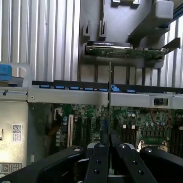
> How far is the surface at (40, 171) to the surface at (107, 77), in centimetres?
30.3 cm
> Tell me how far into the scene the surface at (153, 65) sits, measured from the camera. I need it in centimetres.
36.8 cm
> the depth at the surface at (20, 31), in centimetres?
35.1 cm
